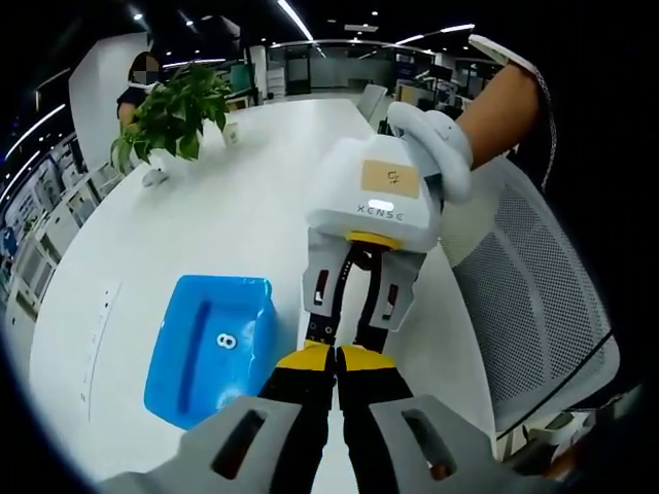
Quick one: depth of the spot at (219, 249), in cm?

31.4 centimetres

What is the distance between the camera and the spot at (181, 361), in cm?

17.7 centimetres

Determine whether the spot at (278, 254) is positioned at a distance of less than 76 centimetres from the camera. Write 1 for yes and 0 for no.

1

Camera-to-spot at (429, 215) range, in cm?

8.6 centimetres

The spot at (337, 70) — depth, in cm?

450.0 centimetres

